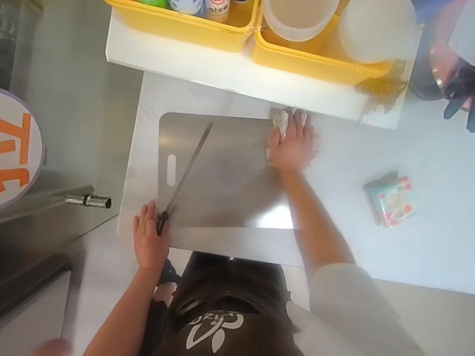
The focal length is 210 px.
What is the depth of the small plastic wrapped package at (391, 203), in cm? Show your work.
Opposite edges: (377, 178), (396, 225)
Physical span ≈ 14.5 cm
Span in pixels = √((396 − 377)² + (225 − 178)²) = 51 px
Depth = focal length × physical span ÷ span in pixels = 210 × 14.5 ÷ 51 = 59.7 cm
